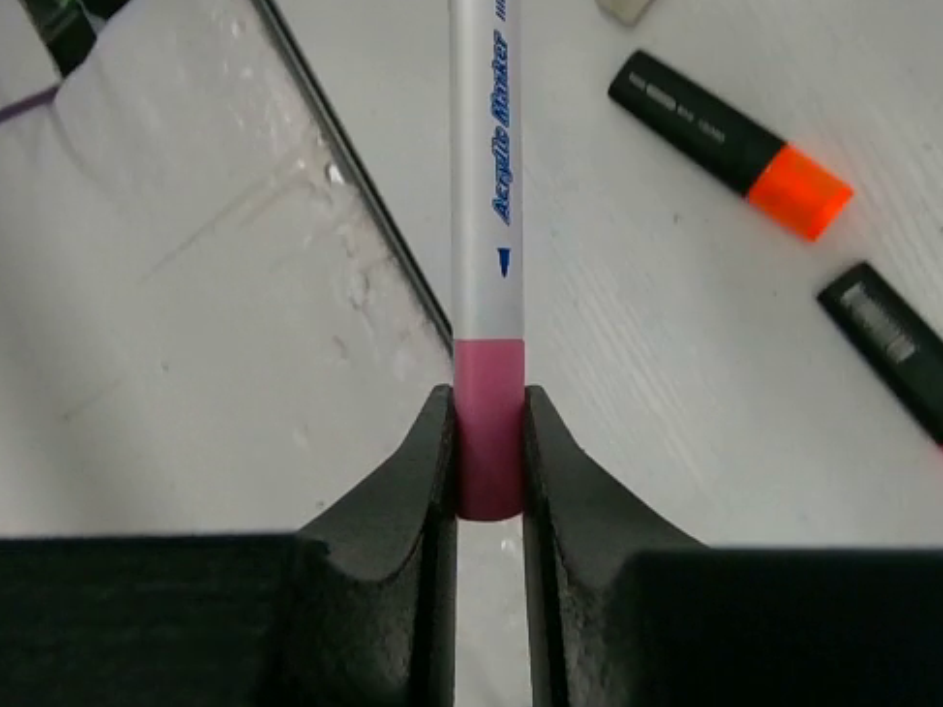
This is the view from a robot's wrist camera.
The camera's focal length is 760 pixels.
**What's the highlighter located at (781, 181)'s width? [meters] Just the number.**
0.024

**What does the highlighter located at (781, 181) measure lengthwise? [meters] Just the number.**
0.103

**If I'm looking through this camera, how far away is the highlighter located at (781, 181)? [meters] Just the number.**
0.294

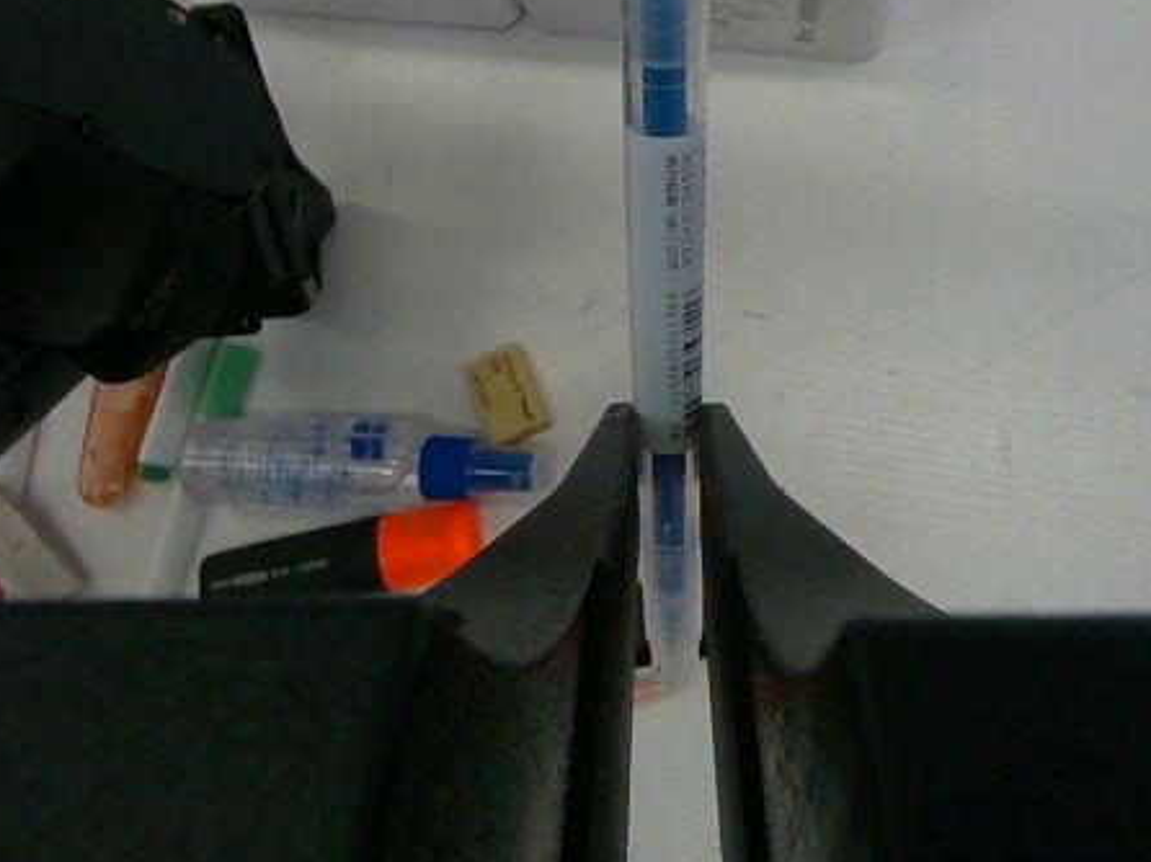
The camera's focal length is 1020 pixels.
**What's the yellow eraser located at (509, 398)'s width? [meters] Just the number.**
0.024

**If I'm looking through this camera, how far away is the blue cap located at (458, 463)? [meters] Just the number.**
0.346

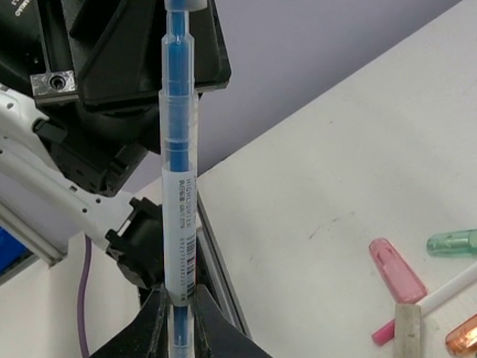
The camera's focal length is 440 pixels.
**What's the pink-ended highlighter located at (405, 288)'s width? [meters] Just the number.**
0.026

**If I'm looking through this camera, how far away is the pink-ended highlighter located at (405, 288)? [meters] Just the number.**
0.404

